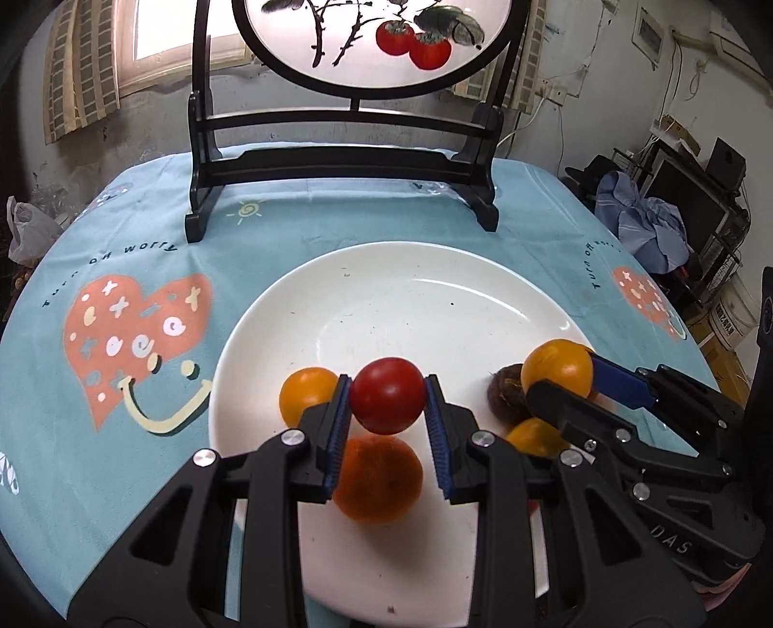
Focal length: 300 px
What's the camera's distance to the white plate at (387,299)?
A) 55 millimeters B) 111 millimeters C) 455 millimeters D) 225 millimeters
D
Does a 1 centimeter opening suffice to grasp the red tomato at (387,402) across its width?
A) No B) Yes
A
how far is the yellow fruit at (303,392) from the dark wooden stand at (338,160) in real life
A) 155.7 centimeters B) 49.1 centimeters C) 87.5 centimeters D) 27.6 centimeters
D
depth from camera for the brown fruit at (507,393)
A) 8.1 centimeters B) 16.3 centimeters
B
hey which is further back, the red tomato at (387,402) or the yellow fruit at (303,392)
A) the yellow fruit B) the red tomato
A
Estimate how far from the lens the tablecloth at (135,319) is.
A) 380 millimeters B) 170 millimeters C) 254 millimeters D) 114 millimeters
B
